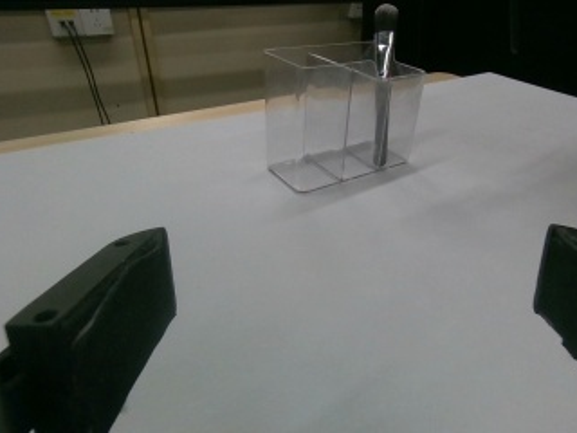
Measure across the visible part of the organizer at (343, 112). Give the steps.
Physical size ≈ 13.5 cm
Edge pixels: (267, 123), (422, 76)
Size in pixels = √((422 - 267)² + (123 - 76)²) = 162 px
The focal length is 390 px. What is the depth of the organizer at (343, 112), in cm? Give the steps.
Distance = focal length × physical size / size in pixels = 390 × 13.5 / 162 = 32.5 cm
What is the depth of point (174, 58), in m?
1.39
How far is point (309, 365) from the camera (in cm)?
18.9
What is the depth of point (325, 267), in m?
0.25
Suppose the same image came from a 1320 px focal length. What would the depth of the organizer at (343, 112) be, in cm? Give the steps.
Distance = focal length × physical size / size in pixels = 1320 × 13.5 / 162 = 110.0 cm
